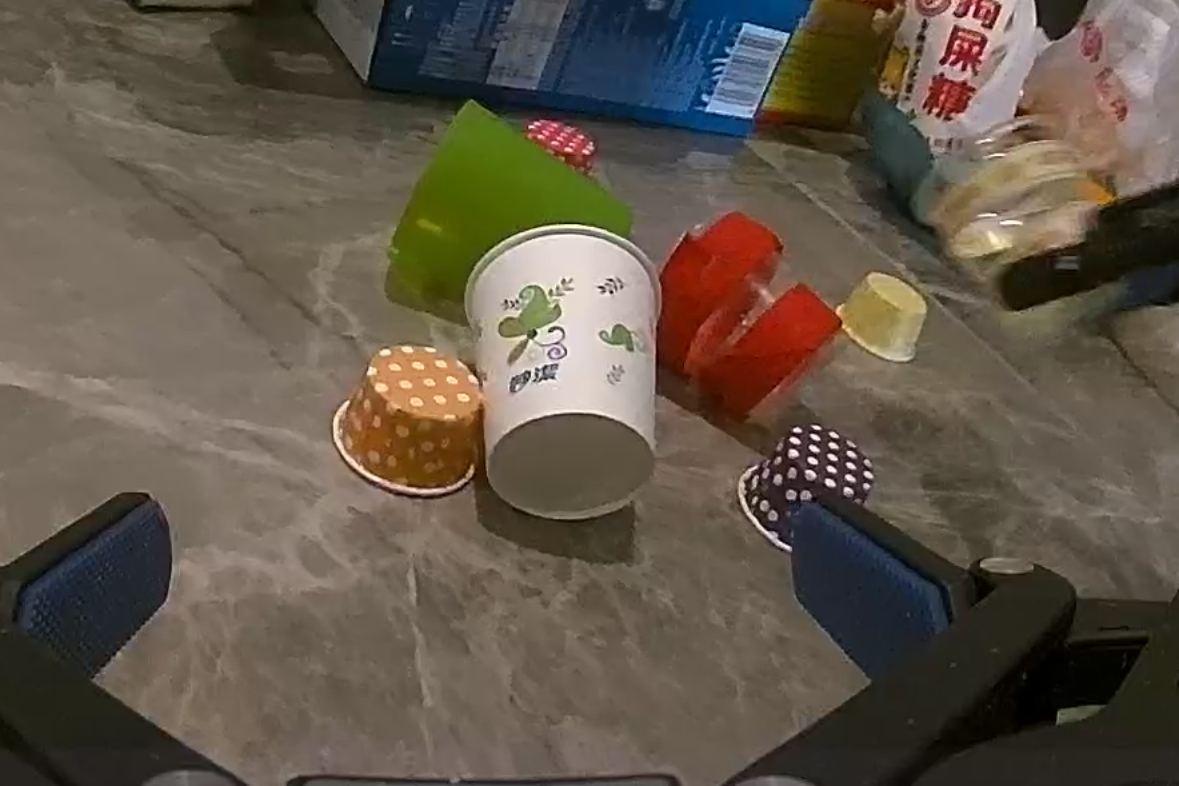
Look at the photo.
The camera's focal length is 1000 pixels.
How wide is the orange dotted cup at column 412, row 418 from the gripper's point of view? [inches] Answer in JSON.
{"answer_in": 1.9}

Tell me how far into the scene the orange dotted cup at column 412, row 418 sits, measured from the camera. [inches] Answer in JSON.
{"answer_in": 11.5}

